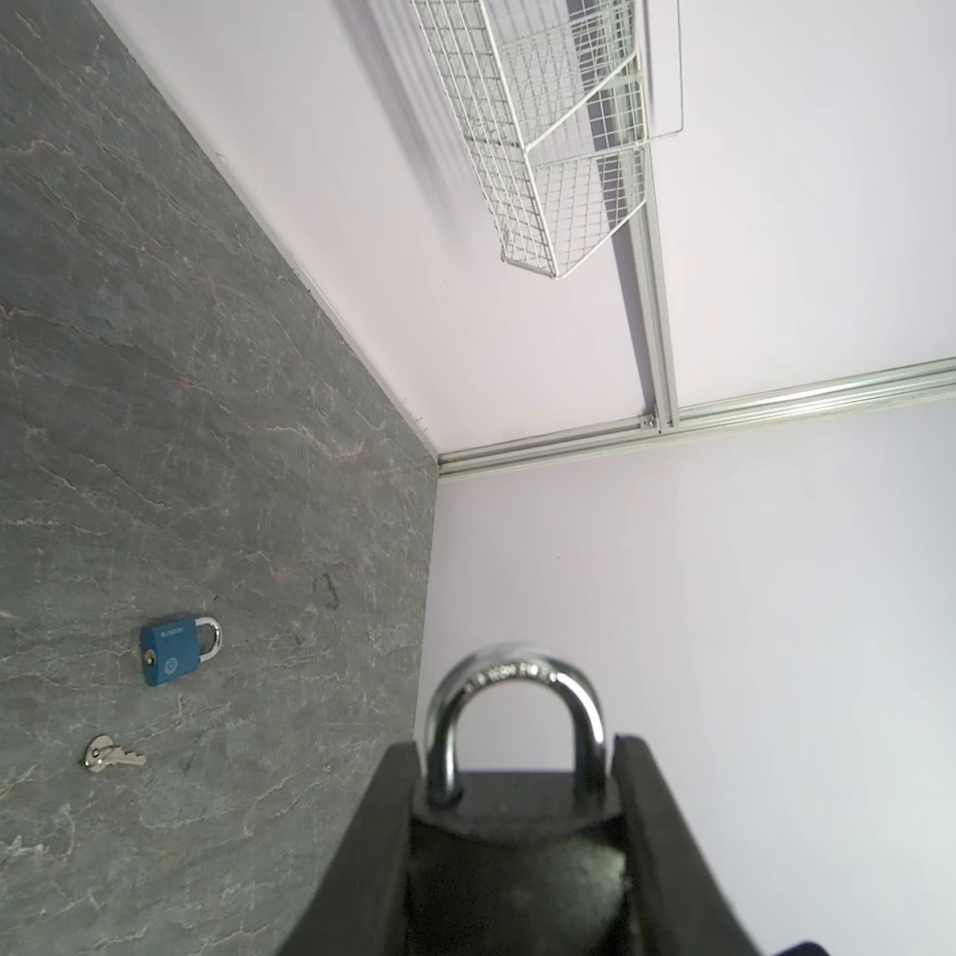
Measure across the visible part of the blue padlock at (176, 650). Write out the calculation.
Physical span ≈ 6.4 cm
Edge pixels: (142, 658), (222, 641)
Span in pixels = √((222 − 142)² + (658 − 641)²) = 82 px
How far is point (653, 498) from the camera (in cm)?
83.0
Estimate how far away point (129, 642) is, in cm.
36.6
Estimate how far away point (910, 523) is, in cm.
70.9
